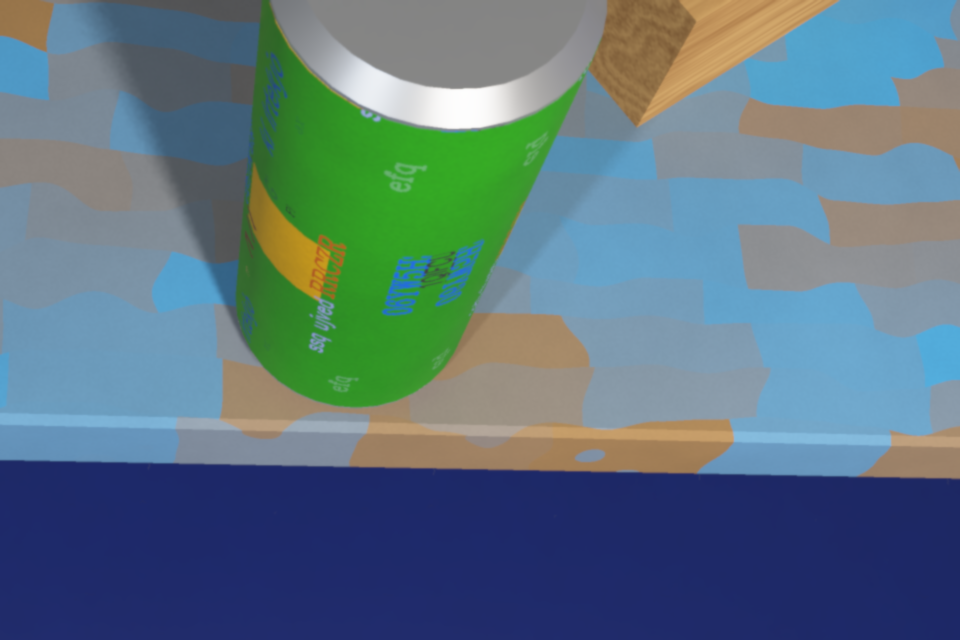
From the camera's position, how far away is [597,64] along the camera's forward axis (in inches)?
14.82

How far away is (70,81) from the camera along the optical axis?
0.352m

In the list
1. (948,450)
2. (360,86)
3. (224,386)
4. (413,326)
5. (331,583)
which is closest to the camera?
(360,86)

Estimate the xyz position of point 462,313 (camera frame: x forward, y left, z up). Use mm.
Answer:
(299, 4, 1)

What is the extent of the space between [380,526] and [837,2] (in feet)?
2.668

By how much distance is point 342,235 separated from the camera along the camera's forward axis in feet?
0.830

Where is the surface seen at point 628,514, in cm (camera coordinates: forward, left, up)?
(120.1, -12.1, -15.8)

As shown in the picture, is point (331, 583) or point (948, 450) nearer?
point (948, 450)

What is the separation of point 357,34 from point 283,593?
953mm

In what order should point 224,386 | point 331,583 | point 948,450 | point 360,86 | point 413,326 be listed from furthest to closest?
point 331,583 → point 948,450 → point 224,386 → point 413,326 → point 360,86

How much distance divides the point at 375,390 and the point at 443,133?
11.3cm

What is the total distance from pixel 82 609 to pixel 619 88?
2.745ft

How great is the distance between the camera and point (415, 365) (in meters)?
0.313

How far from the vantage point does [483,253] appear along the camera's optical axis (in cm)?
27.0

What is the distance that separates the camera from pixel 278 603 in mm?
1121

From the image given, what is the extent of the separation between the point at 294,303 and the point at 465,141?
79 millimetres

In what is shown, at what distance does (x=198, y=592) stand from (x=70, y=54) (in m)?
0.813

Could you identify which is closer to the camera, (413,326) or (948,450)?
(413,326)

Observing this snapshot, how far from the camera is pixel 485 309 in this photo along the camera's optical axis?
0.350 m

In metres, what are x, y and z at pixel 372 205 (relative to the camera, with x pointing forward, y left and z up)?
(0.240, 0.018, 0.019)

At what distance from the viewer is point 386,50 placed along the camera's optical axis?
214mm

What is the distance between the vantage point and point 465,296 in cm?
28.8

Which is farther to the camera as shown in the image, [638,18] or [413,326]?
[638,18]
